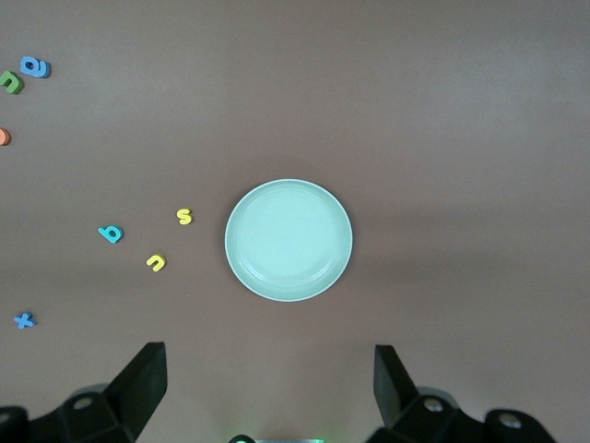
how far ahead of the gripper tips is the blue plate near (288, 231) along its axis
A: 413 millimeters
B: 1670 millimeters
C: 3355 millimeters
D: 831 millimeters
A
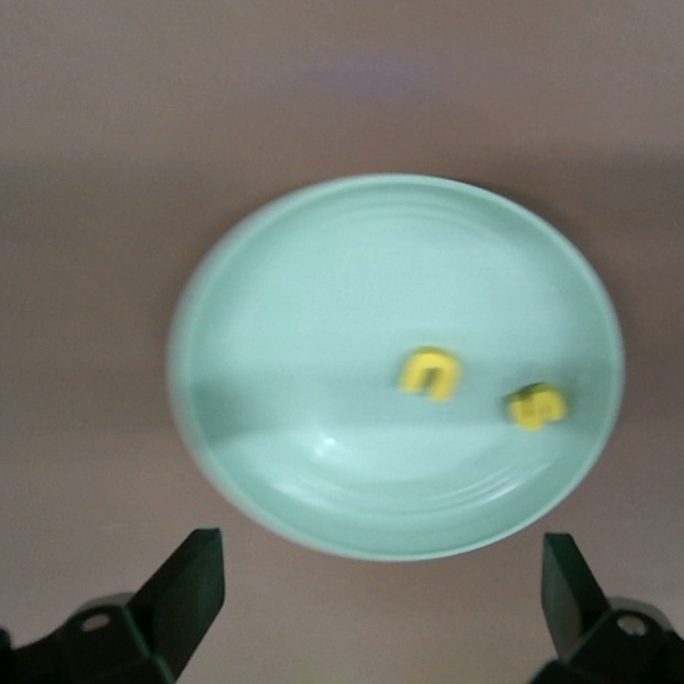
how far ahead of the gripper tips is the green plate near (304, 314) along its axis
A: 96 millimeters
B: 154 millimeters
A
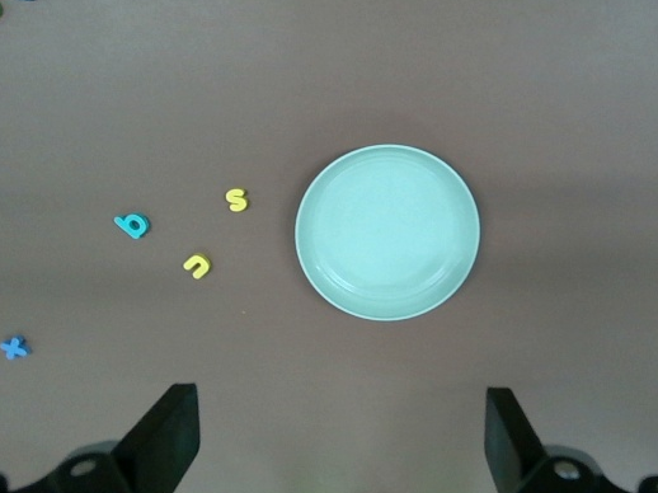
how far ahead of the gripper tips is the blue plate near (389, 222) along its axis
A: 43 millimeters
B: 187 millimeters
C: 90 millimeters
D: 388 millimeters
D
